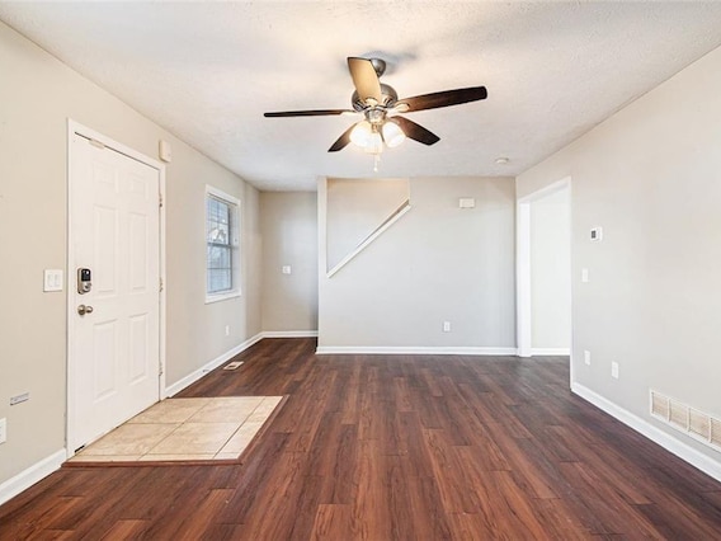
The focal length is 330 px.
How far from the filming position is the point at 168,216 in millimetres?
3194

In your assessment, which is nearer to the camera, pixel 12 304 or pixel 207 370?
pixel 12 304

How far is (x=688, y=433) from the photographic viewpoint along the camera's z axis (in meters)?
1.97

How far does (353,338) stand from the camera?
4.76 m

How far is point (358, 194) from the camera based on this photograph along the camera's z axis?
610 cm

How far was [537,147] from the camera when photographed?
11.0 ft

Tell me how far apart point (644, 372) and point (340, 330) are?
340 cm

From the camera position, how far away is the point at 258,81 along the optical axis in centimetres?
224

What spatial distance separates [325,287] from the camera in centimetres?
478

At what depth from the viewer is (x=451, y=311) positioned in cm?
467

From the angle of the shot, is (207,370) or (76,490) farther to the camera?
(207,370)

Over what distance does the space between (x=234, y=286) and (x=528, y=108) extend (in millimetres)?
4201

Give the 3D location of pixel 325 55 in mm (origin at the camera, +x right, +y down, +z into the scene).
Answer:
(-196, -1244, 1938)

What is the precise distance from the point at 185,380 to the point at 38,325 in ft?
5.51

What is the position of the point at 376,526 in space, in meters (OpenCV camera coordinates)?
(0.08, 1.19, 1.54)

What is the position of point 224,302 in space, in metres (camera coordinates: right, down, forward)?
(-1.75, 0.42, 4.40)

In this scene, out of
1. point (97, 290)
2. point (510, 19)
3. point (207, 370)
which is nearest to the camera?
point (510, 19)

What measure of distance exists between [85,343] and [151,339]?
0.68 meters

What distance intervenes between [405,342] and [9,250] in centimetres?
397

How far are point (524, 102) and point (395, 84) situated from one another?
101cm

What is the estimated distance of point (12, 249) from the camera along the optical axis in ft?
6.06

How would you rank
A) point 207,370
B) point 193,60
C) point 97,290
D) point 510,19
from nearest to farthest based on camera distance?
point 510,19, point 193,60, point 97,290, point 207,370

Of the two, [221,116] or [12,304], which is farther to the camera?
[221,116]
